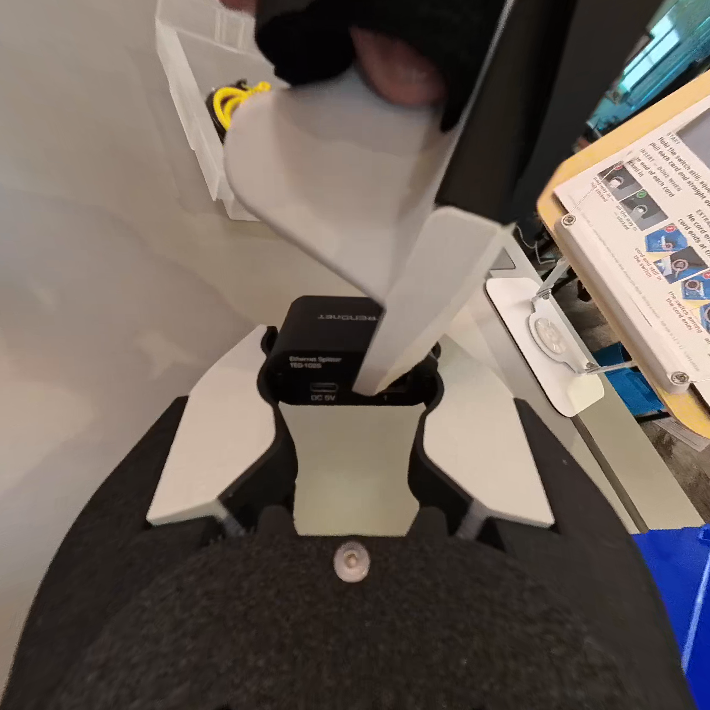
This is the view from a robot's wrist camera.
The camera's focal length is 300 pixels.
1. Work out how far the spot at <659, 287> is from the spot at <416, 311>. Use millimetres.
380
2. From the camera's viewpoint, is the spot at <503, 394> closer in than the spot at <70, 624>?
no
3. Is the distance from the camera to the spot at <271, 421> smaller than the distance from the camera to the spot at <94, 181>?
yes
